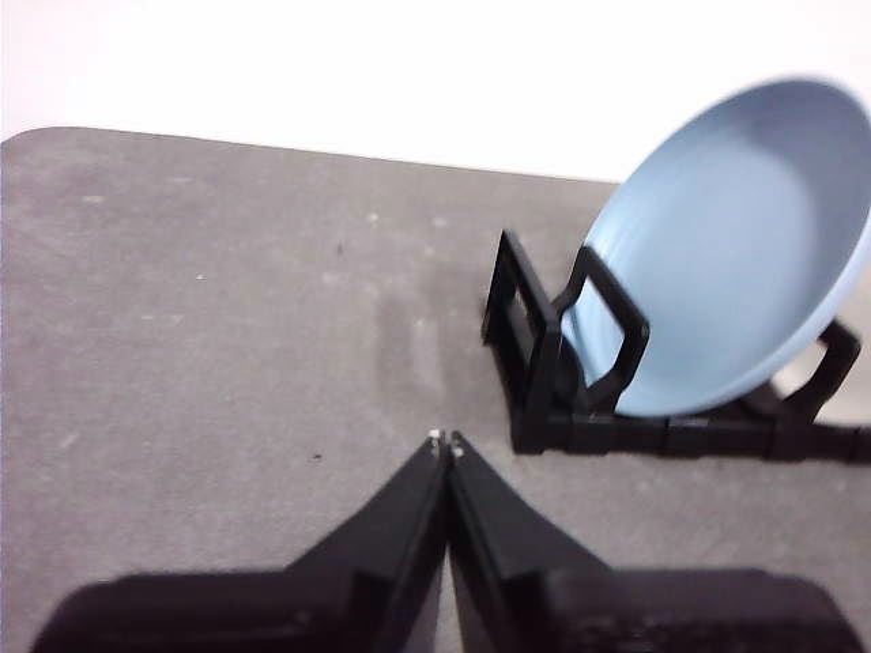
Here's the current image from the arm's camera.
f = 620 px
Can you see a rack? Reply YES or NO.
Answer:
YES.
